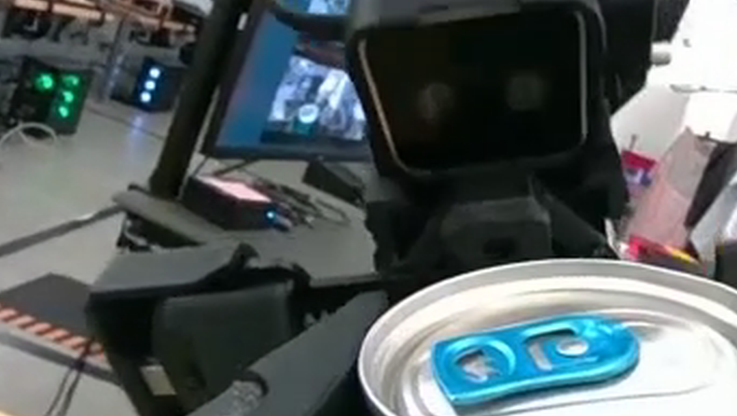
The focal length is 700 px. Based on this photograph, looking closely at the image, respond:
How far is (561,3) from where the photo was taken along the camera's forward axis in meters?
0.128

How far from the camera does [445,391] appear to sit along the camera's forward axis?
76mm

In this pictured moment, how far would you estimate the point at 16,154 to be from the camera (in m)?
4.356

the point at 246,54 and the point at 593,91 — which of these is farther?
the point at 246,54

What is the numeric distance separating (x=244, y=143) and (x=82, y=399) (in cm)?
152.8

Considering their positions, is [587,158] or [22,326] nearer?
[587,158]

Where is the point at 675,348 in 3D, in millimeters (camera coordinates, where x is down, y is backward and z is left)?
(17, -79, -37)

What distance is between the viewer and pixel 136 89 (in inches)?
225.42

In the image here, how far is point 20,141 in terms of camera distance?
464.2 centimetres

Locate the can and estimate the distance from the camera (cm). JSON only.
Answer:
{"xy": [580, 406], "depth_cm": 7.1}

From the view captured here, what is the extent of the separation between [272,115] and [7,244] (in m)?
2.501

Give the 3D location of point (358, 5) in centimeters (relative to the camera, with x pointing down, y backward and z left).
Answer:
(-4.1, -14.3, 0.1)

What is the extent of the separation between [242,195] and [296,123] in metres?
0.152

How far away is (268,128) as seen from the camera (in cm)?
116.8

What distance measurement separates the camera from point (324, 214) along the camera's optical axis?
147.1cm

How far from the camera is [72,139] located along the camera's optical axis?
5.036 metres

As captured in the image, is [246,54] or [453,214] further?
[246,54]

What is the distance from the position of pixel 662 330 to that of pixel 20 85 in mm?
5000
